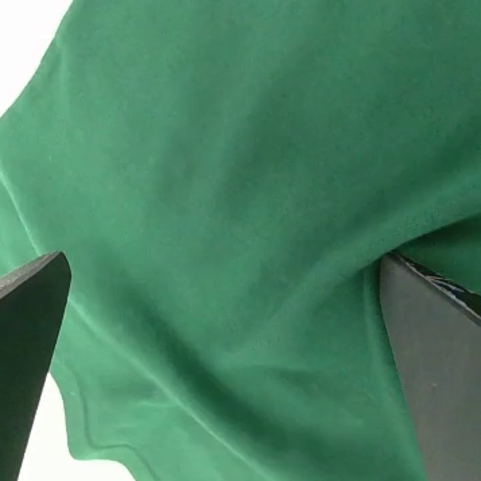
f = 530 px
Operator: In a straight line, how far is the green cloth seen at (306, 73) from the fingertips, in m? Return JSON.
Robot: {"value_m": 0.059}
